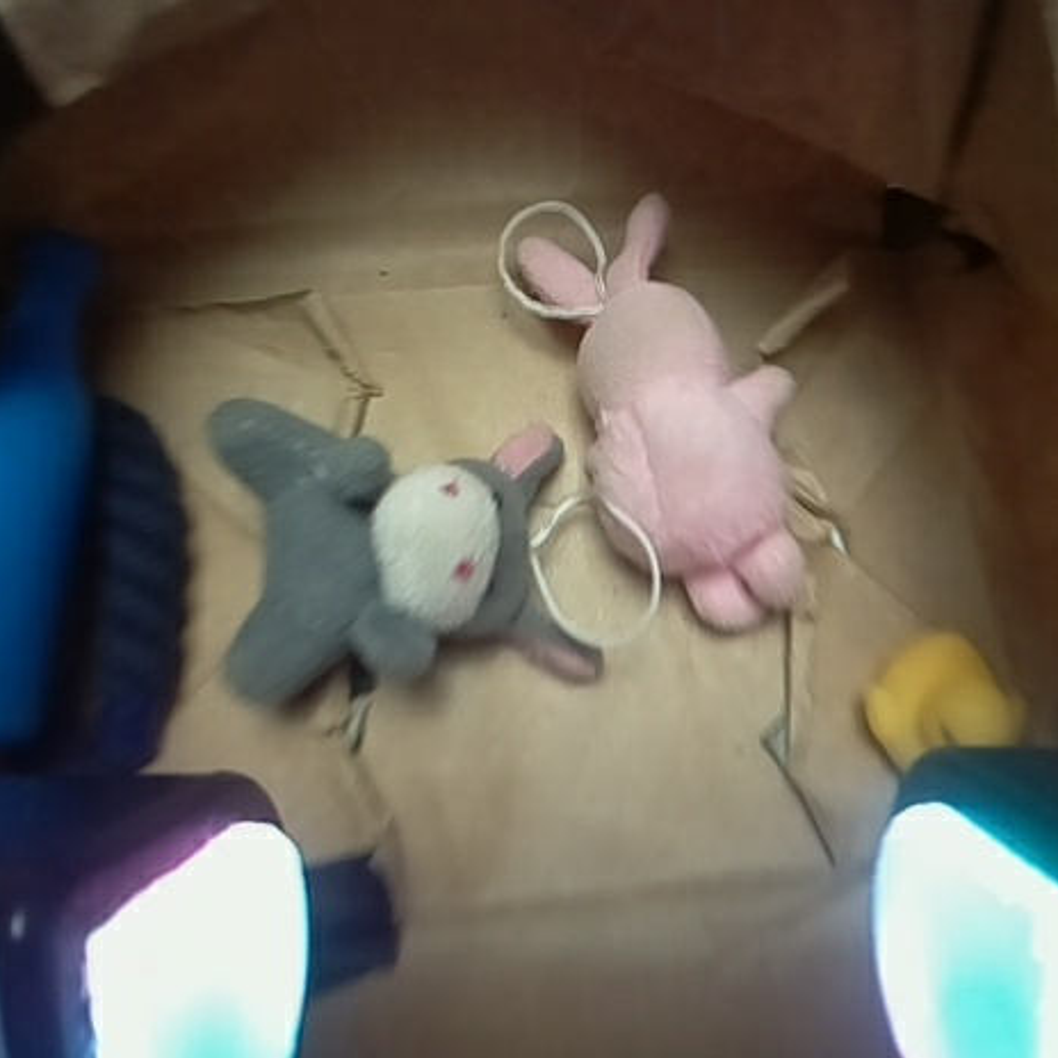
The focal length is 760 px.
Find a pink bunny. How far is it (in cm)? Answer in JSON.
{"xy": [682, 454], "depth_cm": 16.6}
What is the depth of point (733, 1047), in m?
0.17
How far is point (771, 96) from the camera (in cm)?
15.1
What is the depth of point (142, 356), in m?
0.18
